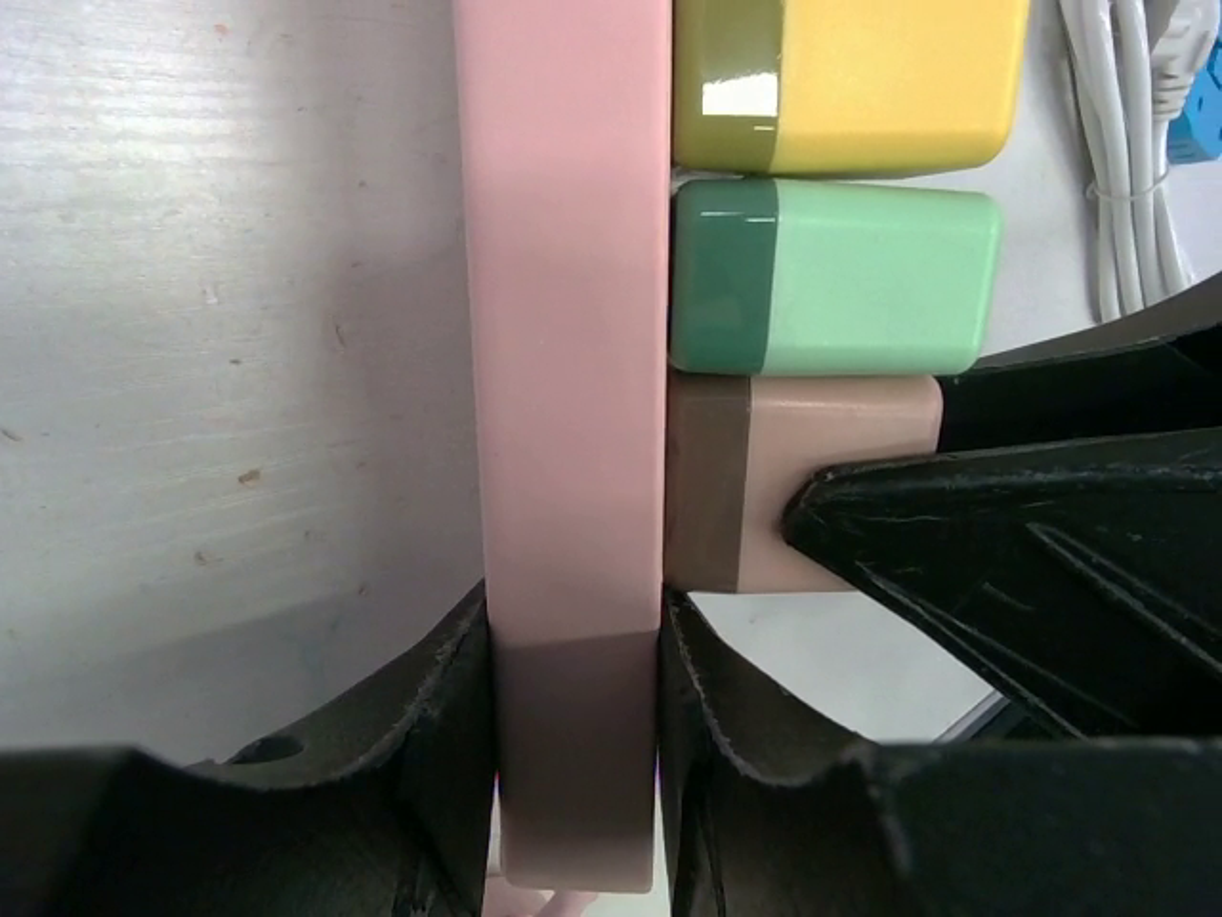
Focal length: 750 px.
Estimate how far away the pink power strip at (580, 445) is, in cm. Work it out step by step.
True size ≈ 2.6 cm
Edge pixels: (478, 445), (663, 445)
Size in pixels = 663 - 478 = 185 px
Depth = focal length × true size / size in pixels = 750 × 2.6 / 185 = 10.5 cm
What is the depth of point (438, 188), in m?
0.140
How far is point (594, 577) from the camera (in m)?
0.111
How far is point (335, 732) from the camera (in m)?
0.077
